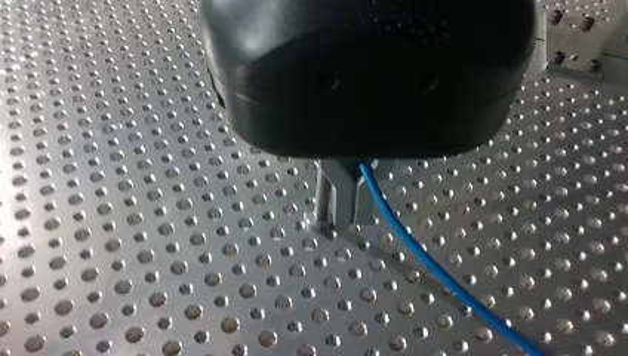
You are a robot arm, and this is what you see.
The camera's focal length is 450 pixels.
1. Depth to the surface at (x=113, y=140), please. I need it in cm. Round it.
30
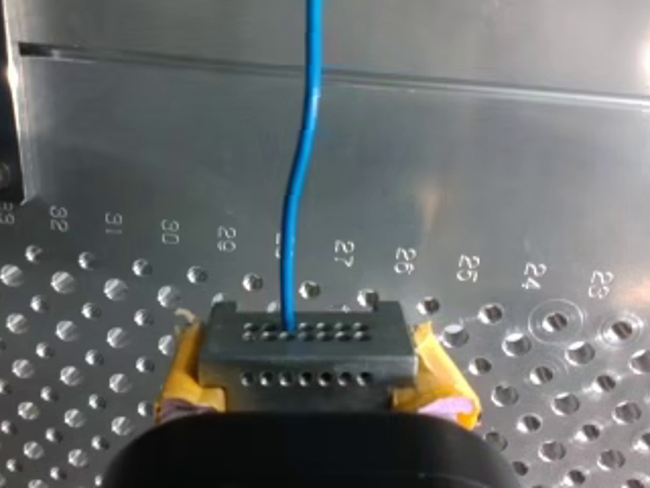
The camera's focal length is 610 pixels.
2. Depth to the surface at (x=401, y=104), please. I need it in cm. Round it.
18
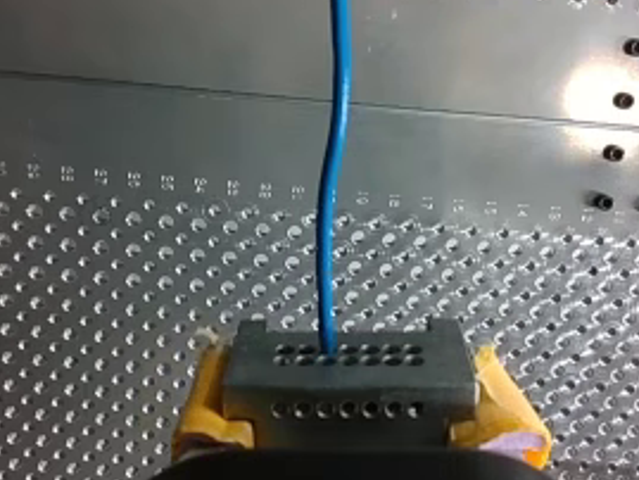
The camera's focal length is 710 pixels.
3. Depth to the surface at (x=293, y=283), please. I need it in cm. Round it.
46
